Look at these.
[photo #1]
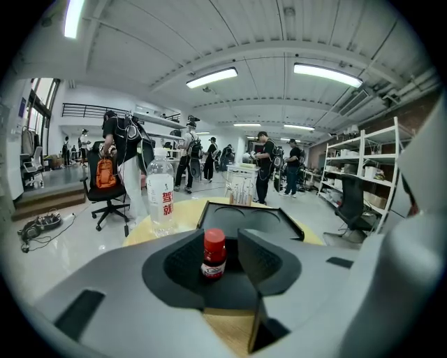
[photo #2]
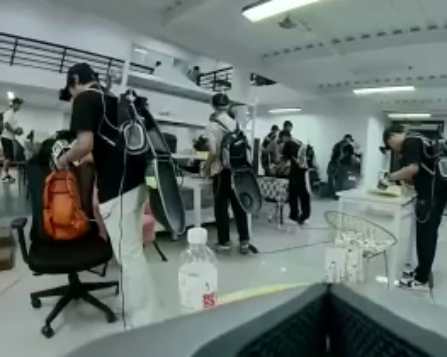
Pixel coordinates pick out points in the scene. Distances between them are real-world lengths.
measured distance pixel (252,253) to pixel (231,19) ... 2.985 meters
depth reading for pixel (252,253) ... 2.761 meters
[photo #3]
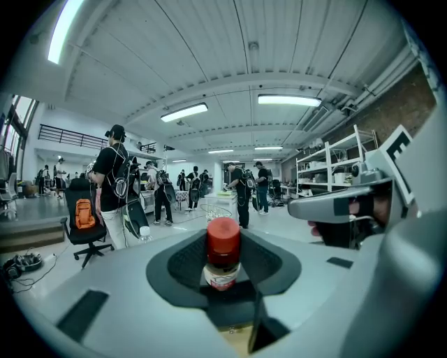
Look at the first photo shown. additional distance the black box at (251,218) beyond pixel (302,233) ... 0.073 meters
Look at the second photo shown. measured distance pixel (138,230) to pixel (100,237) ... 0.665 meters
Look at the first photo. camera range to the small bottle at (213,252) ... 0.136 meters
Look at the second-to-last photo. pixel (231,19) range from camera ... 3.220 meters
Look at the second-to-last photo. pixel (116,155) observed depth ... 1.357 meters
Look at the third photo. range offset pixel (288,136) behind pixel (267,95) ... 2.186 meters
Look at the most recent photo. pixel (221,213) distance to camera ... 1.862 meters
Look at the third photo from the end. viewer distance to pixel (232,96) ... 2.751 meters
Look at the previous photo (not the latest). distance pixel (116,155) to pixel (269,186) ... 2.990 meters
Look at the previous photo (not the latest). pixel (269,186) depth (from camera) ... 4.064 meters
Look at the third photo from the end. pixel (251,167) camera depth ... 2.032 meters
